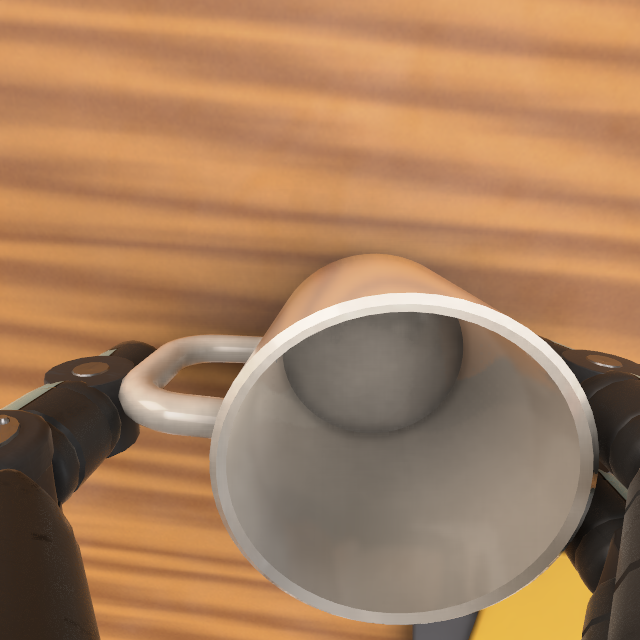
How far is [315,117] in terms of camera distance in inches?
6.17

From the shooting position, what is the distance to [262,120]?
0.518ft

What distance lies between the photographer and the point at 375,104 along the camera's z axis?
15.4 centimetres

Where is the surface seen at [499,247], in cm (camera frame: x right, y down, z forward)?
(7.4, -3.0, 16.7)

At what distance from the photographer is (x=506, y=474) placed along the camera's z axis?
12.3cm

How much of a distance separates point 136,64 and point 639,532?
19.9 centimetres

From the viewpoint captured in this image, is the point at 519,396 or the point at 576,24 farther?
the point at 576,24

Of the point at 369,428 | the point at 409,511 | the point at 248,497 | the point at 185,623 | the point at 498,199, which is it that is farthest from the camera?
the point at 185,623

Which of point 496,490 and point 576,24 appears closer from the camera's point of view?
point 496,490

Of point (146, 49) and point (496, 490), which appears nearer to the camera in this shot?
point (496, 490)

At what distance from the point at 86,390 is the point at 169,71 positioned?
12.3 cm

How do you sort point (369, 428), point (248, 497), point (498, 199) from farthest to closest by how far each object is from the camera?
point (369, 428), point (498, 199), point (248, 497)

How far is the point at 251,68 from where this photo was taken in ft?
0.502

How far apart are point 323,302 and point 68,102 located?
0.146 metres

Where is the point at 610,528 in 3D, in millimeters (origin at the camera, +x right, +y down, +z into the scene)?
(70, 50, 97)

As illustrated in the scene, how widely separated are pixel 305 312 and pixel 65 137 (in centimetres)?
14.2

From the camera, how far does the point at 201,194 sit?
16.7 centimetres

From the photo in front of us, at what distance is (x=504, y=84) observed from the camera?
151 mm

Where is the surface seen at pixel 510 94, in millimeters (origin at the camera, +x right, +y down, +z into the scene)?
(71, -84, 151)

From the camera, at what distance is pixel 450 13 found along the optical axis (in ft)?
0.477

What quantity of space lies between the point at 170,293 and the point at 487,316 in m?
0.140

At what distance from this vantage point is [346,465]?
162mm

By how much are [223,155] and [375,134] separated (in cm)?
6.1
